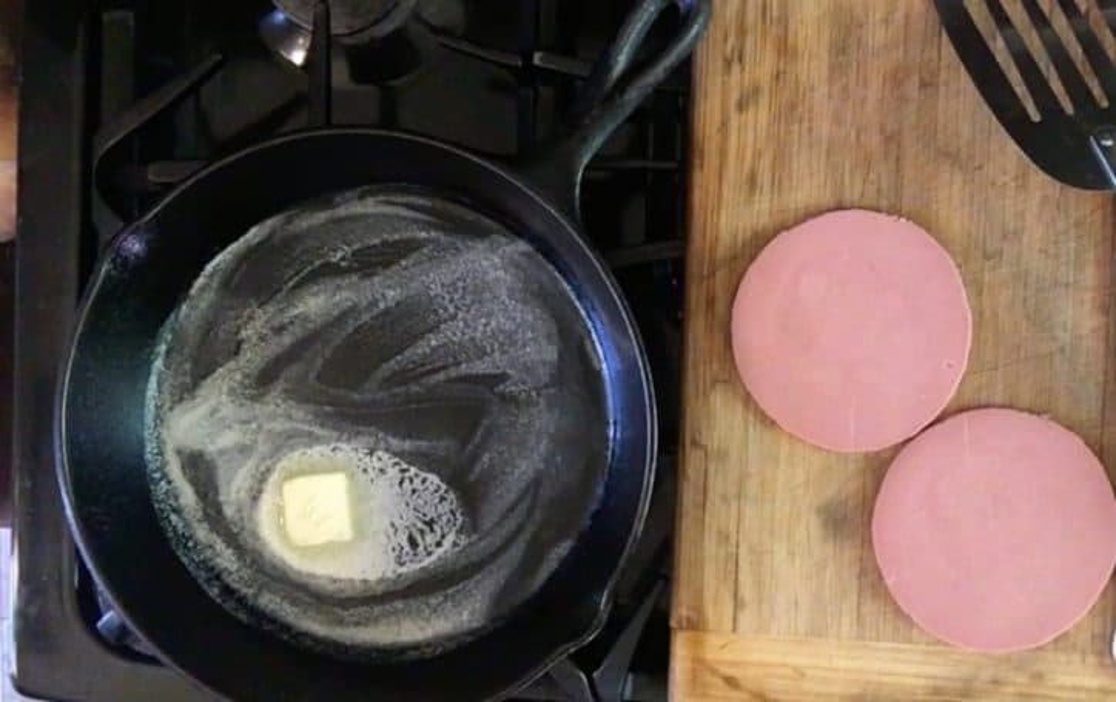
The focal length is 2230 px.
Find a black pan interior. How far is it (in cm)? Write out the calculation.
Pixel: (389, 400)
Opposite edges: (315, 645), (444, 201)
Size in pixels = sqrt((444 - 315)**2 + (645 - 201)**2) = 462 px
Physical size ~ 21.4 cm
Depth = focal length * physical size / size in pixels = 2230 * 21.4 / 462 = 103.3 cm
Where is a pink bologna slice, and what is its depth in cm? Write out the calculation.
Pixel: (853, 330)
Opposite edges: (797, 435), (908, 222)
Size in pixels = sqrt((908 - 797)**2 + (435 - 222)**2) = 240 px
Physical size ~ 10.4 cm
Depth = focal length * physical size / size in pixels = 2230 * 10.4 / 240 = 96.6 cm
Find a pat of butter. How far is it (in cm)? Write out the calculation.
Pixel: (318, 509)
Opposite edges: (315, 474), (319, 545)
Size in pixels = sqrt((319 - 315)**2 + (545 - 474)**2) = 71 px
Physical size ~ 3.3 cm
Depth = focal length * physical size / size in pixels = 2230 * 3.3 / 71 = 103.6 cm
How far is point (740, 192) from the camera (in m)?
0.983
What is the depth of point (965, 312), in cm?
96.6
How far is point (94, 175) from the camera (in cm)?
101.6
